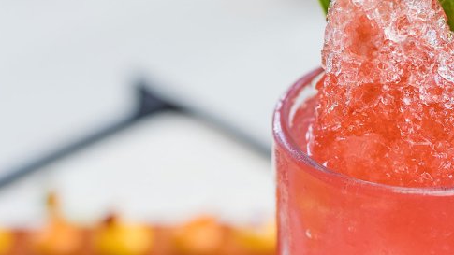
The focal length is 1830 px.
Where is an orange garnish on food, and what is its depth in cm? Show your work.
Location: (123, 240)
Edge pixels: (95, 238), (153, 242)
Size in pixels = √((153 - 95)² + (242 - 238)²) = 58 px
Real size ≈ 2.1 cm
Depth = focal length × real size / size in pixels = 1830 × 2.1 / 58 = 66.3 cm
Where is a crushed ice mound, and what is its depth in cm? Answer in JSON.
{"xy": [397, 79], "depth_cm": 44.9}
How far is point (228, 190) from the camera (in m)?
0.73
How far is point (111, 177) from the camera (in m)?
0.74
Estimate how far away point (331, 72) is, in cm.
45.5
